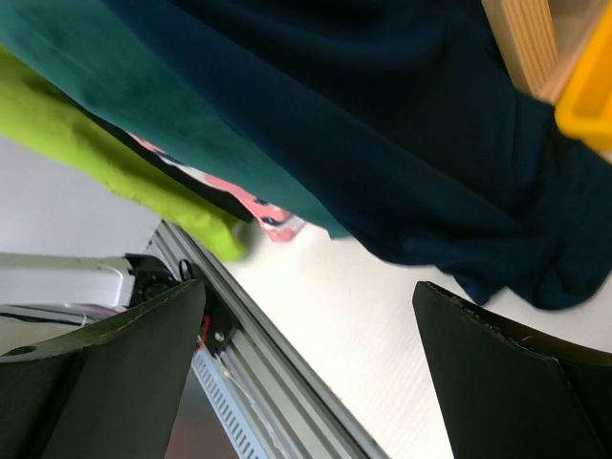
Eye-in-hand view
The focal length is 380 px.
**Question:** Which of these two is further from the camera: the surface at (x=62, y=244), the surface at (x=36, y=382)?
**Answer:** surface at (x=62, y=244)

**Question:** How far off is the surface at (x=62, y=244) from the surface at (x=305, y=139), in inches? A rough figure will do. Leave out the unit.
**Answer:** 30

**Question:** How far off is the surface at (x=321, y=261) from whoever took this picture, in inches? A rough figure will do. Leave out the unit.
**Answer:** 18

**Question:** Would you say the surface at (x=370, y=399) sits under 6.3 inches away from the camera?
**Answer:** No.

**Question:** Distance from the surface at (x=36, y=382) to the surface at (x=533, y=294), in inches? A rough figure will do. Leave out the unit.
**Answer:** 12

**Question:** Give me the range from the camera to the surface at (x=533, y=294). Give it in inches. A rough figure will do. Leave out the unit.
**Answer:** 11

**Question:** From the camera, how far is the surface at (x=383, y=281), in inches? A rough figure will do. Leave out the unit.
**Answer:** 16

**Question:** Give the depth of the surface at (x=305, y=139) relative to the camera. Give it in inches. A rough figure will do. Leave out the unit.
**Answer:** 9

